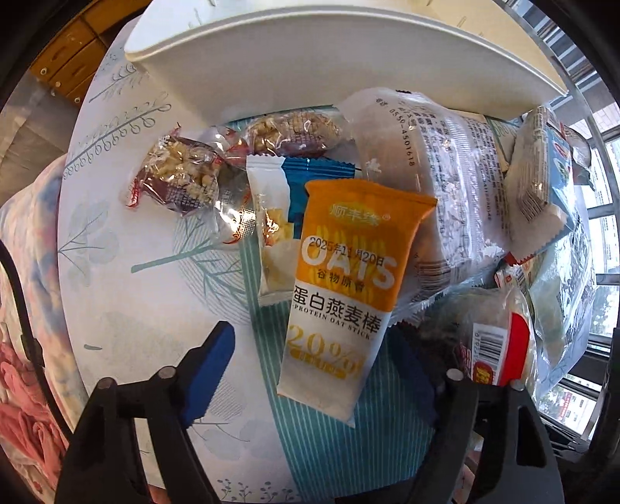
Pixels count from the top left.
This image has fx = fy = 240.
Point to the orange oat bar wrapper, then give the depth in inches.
[341, 287], 4.0 inches
